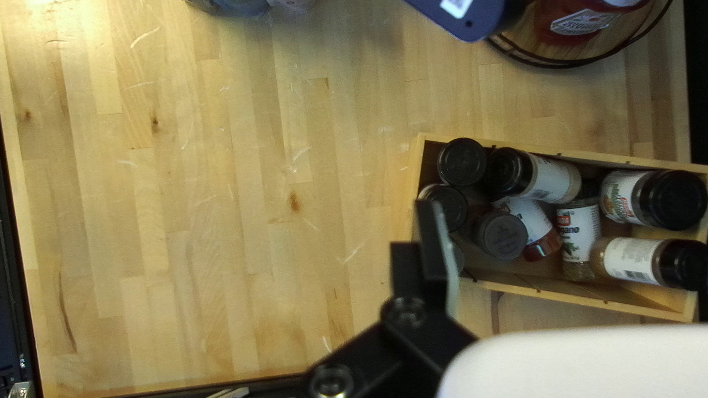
how far away is the surface at 278,249 from the wooden box at pixel 590,302
I need it in millimeters. Roughly is fine. Answer in JSON.
Answer: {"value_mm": 332}
The wooden box at pixel 590,302 is how far from the camera? I need it in millimeters. Roughly is fine. Answer in JSON.
Answer: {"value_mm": 478}
In this picture, how far from the camera is the surface at 112,341? I need it in millimeters. Roughly is fine. Answer in JSON.
Answer: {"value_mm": 584}
